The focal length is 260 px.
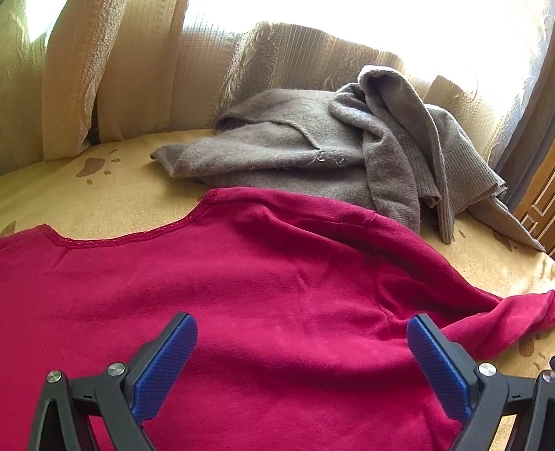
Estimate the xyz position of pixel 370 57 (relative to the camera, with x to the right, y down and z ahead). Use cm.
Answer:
(14.4, -27.8, 33.4)

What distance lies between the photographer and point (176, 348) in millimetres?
89

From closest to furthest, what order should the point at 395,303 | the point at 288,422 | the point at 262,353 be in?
the point at 288,422 → the point at 262,353 → the point at 395,303

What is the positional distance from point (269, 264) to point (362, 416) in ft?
0.37

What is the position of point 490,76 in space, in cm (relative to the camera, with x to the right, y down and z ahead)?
(46.3, -34.9, 35.1)

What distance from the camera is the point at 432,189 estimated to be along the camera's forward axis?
207 millimetres

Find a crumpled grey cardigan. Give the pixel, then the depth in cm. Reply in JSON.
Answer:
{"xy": [319, 146], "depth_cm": 23.1}

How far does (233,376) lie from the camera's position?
4.45 inches

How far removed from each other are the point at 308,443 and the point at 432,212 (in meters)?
0.25

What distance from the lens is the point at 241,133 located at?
0.27 meters

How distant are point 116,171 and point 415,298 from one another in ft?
1.00

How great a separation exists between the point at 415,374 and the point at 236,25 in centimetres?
36.0

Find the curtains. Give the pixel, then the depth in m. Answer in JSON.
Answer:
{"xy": [131, 50], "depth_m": 0.202}

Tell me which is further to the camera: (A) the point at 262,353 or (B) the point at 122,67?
(B) the point at 122,67

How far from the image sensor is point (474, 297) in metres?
0.14

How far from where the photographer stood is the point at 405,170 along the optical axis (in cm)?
19.4

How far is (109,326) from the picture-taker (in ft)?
0.39

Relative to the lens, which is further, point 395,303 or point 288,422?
point 395,303

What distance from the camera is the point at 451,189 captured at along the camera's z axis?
258mm
